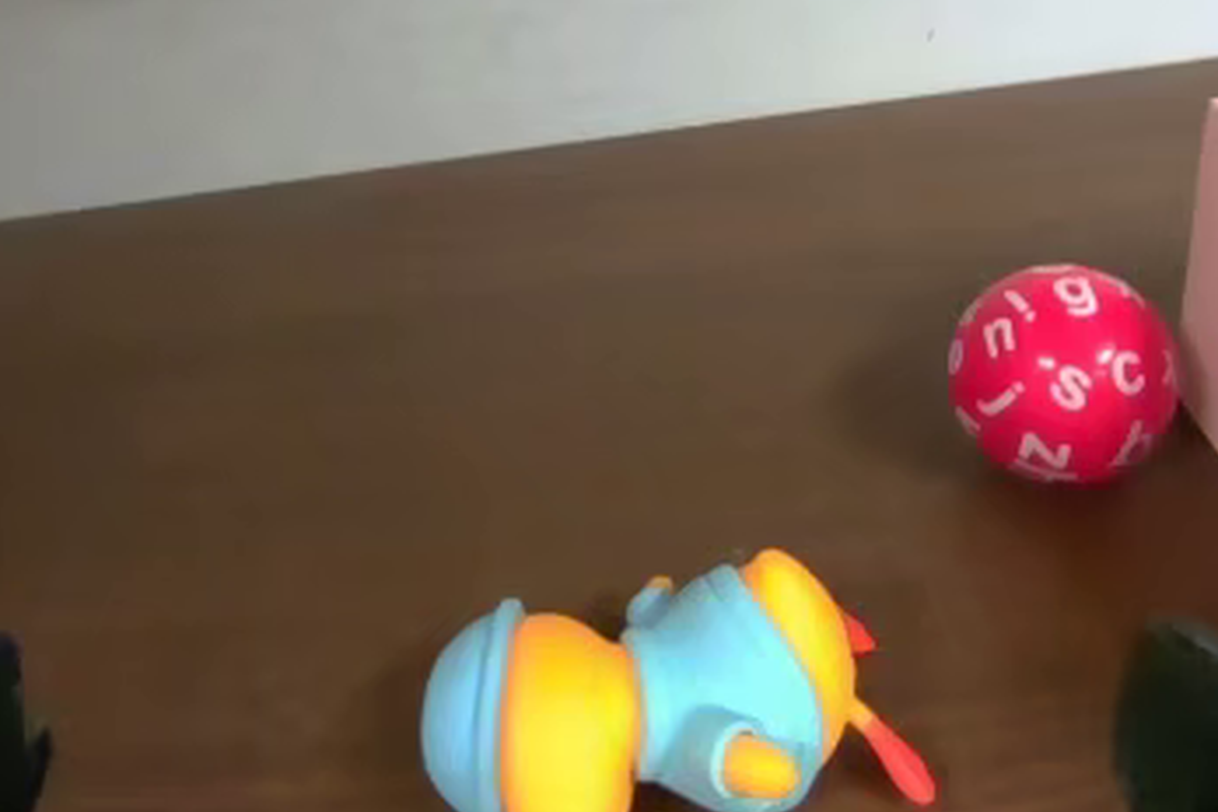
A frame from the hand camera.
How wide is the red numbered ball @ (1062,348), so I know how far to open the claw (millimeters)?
61 mm
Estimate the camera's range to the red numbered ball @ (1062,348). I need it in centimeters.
31.9 cm
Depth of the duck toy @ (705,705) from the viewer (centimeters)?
24.9 cm
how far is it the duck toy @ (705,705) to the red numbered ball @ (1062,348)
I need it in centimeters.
14.8 cm
